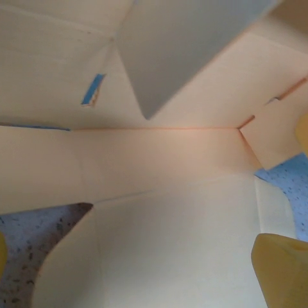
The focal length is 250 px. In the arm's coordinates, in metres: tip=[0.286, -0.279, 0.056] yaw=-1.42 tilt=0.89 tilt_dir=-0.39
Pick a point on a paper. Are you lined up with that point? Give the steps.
Paper: pixel (163, 192)
Going straight down, the gripper lands at: (83, 237)
Offset right in the picture ≈ 0.052 m
Offset up in the picture ≈ 0.025 m
Picture right, in the arm's axes = (cos(yaw), sin(yaw)) = (cos(-1.42), sin(-1.42)) = (0.150, -0.989)
Picture up, in the arm's axes = (-sin(yaw), cos(yaw)) = (0.989, 0.150)
Move = offset right * picture right + offset up * picture up = 0.052 * (0.150, -0.989) + 0.025 * (0.989, 0.150) = (0.033, -0.048) m
Target = tip + move = (0.286, -0.279) + (0.033, -0.048) = (0.319, -0.327) m
Length of the move = sqrt(0.033^2 + (-0.048)^2) = 0.058 m
Lined up (within 0.02 m)? 0.058 >= 0.02, so no
